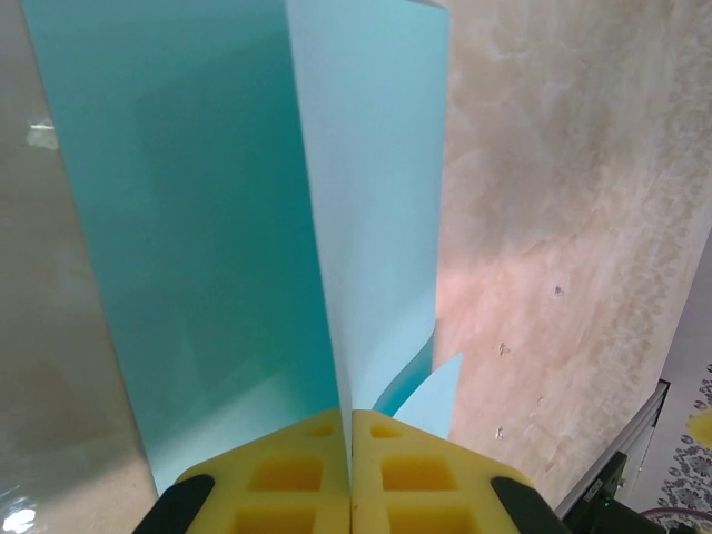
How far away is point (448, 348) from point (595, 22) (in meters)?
0.141

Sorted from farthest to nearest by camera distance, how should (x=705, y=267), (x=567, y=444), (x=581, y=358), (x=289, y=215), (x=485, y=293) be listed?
(x=705, y=267)
(x=567, y=444)
(x=581, y=358)
(x=485, y=293)
(x=289, y=215)

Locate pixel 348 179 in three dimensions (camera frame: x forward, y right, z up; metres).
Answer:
(0.105, 0.000, 0.022)

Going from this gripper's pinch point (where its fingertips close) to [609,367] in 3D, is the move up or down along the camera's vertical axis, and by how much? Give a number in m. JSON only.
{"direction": "down", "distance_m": 0.045}

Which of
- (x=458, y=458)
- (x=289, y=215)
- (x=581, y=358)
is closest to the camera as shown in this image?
(x=458, y=458)

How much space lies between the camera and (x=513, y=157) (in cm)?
15.7

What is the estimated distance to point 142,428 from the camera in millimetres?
89

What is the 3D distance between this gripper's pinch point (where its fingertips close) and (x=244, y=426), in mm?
29

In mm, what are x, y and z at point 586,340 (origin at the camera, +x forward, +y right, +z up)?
(287, 157, -46)

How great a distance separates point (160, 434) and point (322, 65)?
0.085m

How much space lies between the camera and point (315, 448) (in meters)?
0.072

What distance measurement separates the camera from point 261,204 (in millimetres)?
92

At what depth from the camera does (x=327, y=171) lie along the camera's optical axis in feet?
0.329

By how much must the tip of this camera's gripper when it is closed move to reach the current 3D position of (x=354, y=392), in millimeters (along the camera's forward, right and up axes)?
(38, 1, -2)

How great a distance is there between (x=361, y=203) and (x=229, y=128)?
1.54 inches

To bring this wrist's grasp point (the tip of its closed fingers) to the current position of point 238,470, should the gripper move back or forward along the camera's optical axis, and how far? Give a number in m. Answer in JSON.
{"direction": "back", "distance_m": 0.029}

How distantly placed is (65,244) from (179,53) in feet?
0.120

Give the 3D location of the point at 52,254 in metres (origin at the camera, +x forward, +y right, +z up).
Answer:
(0.069, -0.047, 0.003)

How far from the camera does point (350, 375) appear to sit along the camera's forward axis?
12.7 centimetres

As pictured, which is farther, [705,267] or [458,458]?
[705,267]

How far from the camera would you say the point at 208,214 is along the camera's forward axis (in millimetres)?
84

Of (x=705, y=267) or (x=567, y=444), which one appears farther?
(x=705, y=267)

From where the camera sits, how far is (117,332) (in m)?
0.080

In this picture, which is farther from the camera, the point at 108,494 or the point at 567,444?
the point at 567,444

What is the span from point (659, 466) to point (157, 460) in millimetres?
851

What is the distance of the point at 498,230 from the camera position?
16.5cm

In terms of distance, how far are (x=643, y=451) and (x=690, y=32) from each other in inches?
25.81
